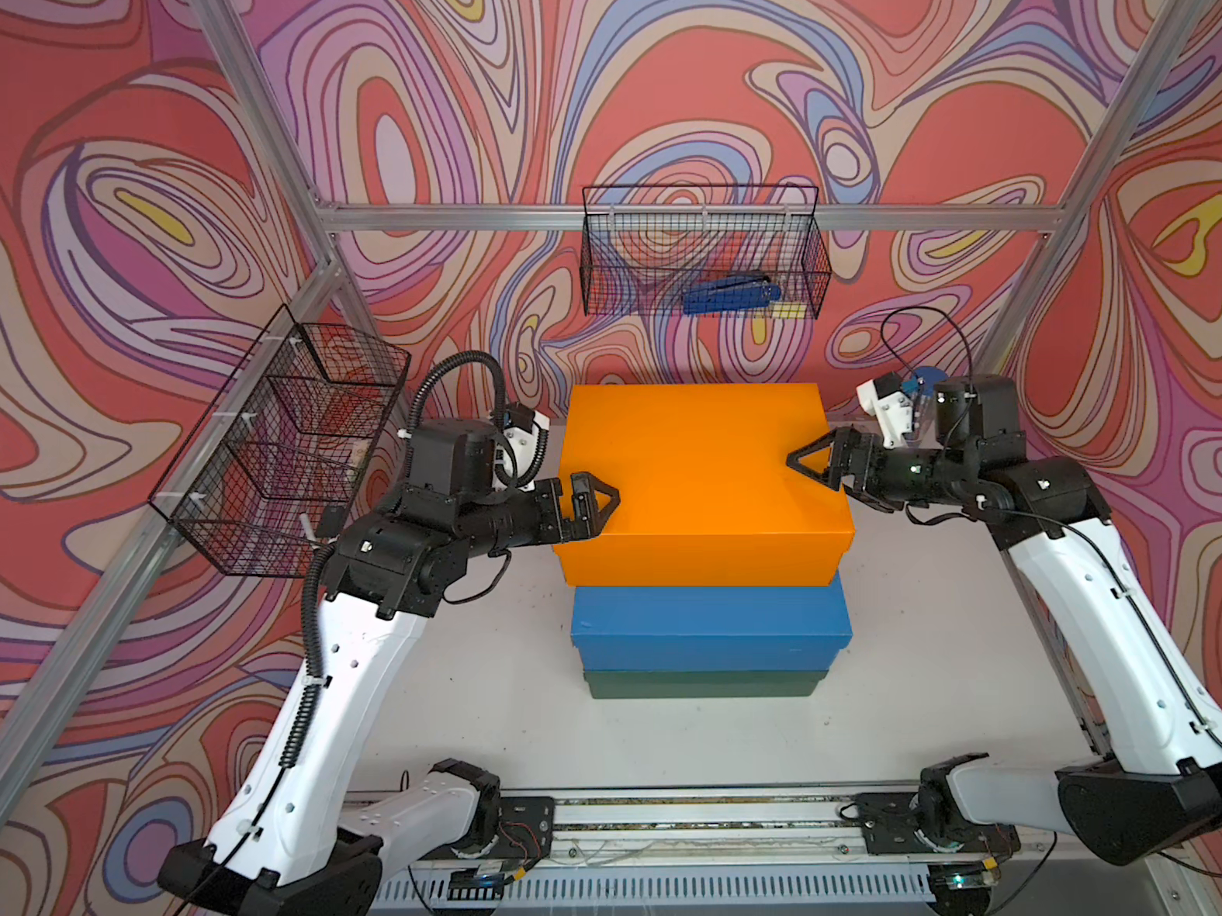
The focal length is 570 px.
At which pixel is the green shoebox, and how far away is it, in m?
(630, 684), 0.796 m
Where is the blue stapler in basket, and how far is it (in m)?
(759, 292), 0.879 m
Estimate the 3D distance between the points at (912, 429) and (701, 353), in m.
0.60
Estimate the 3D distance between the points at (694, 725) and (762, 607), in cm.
26.5
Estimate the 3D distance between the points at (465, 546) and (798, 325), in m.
0.84
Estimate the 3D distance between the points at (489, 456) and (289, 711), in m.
0.23
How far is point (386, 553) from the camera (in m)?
0.42
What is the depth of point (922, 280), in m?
1.03
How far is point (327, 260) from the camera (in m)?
0.93
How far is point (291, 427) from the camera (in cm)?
82.6
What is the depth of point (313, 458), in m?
0.93
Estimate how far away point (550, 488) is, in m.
0.55
